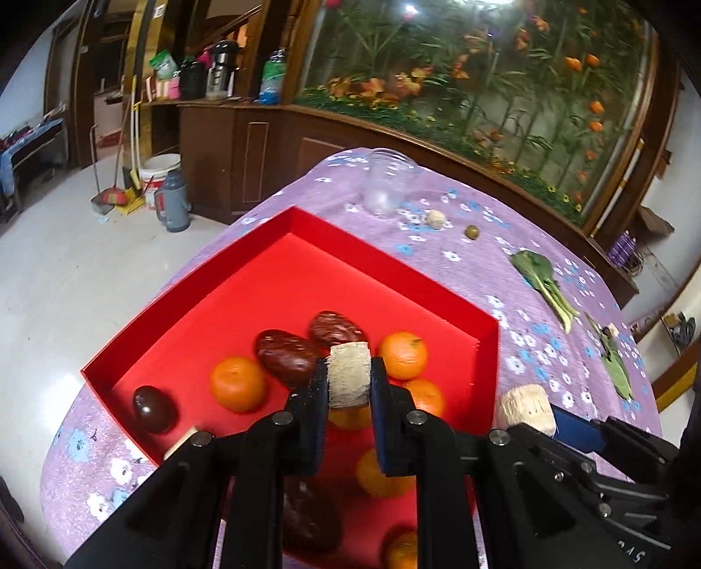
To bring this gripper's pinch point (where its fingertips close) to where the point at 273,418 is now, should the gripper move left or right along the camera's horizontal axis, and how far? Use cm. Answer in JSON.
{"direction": "left", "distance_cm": 2.4}

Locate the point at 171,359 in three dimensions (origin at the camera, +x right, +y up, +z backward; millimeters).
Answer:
(-119, -43, -148)

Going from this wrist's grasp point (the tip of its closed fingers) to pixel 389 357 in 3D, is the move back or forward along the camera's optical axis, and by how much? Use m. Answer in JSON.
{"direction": "forward", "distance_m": 0.050}

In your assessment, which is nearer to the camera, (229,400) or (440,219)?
(229,400)

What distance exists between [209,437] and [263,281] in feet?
0.542

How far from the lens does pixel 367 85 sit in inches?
39.10

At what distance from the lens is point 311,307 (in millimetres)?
216

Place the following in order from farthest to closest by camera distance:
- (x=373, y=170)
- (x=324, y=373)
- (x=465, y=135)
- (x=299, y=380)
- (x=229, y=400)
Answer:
(x=465, y=135)
(x=373, y=170)
(x=299, y=380)
(x=229, y=400)
(x=324, y=373)

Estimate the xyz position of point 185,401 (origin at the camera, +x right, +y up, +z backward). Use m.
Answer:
(-0.101, -0.066, -0.135)

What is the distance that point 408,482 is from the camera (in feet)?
0.391

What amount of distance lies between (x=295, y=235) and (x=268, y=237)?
39mm

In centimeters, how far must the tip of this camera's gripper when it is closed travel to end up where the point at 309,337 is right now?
6.1

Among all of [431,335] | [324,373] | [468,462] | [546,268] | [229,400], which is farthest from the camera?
[546,268]

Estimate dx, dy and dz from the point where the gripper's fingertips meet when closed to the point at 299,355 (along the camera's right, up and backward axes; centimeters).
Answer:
(-3.0, -0.1, -2.7)

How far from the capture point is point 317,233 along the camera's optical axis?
0.848 feet

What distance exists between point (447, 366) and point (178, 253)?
4.760ft

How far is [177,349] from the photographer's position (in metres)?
0.153

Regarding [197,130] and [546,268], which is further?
[197,130]

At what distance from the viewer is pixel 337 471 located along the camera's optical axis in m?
0.136

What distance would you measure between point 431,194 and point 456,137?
0.897m

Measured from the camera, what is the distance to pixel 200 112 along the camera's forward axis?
3.293 ft

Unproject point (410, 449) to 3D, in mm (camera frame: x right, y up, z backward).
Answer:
(18, -45, -68)

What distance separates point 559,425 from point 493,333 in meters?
0.124

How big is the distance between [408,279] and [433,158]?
111.9cm

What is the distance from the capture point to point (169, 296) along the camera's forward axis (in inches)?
5.85

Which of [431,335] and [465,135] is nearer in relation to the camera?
[431,335]

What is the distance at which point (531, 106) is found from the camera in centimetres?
84.9
